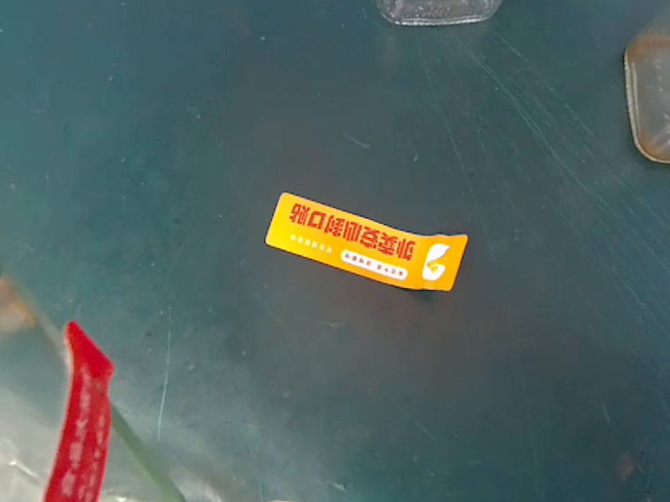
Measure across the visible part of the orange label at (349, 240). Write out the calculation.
Physical span ≈ 7.5 cm
Edge pixels: (270, 222), (458, 267)
Apparent span = √((458 - 270)² + (267 - 222)²) = 193 px
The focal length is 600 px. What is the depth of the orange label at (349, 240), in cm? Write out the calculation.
Distance = focal length × physical span / apparent span = 600 × 7.5 / 193 = 23.3 cm
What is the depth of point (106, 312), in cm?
23.4
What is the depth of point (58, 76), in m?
0.26
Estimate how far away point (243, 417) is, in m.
0.22
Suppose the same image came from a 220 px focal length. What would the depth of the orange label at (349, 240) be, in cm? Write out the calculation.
Distance = focal length × physical span / apparent span = 220 × 7.5 / 193 = 8.5 cm
